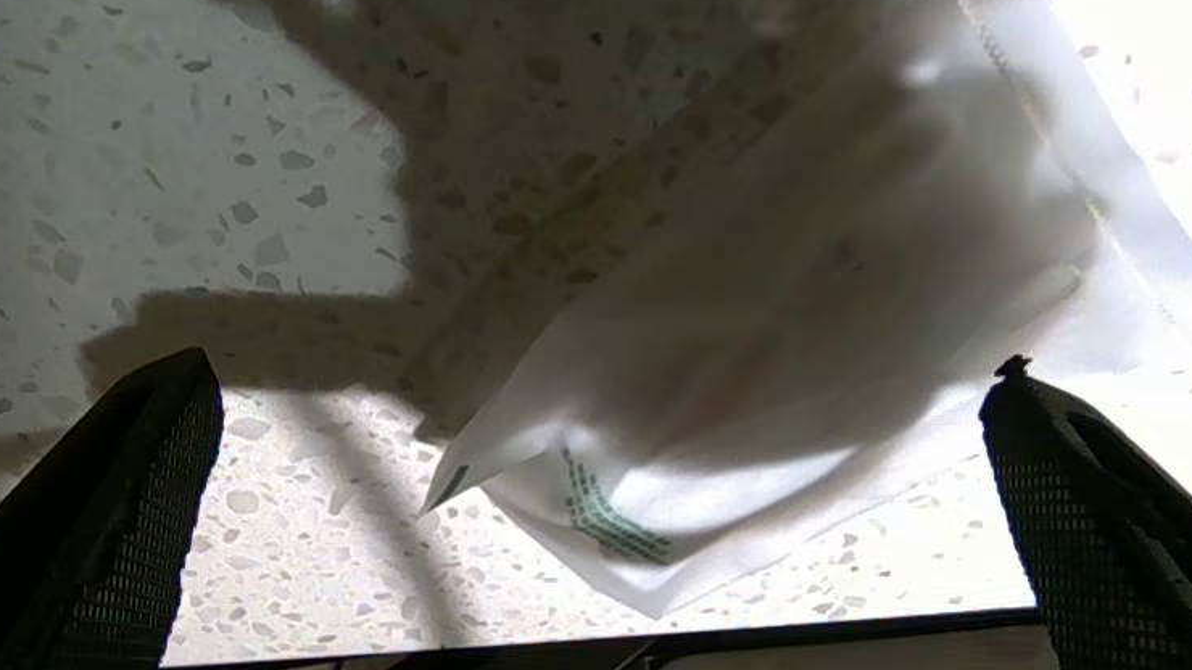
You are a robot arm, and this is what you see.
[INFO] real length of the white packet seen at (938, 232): 9.7 cm
